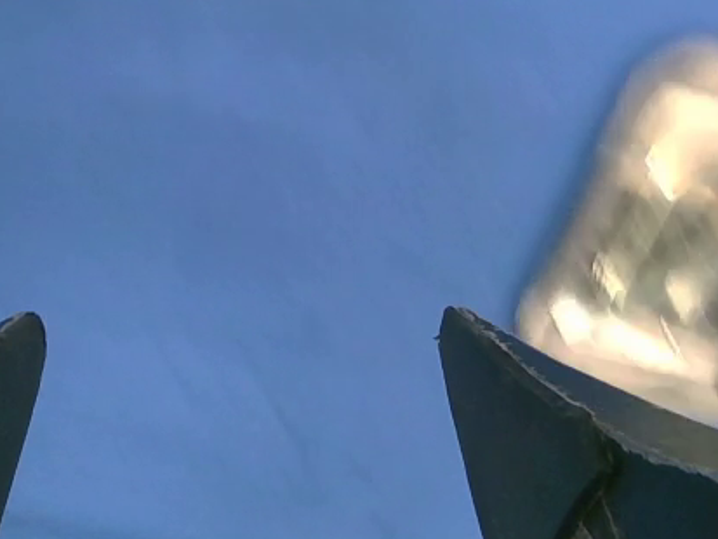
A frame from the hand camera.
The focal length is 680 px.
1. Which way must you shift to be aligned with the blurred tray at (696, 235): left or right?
It's right for the blurred tray at (696, 235).
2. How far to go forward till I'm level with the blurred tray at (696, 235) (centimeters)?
11.0 centimeters ahead.
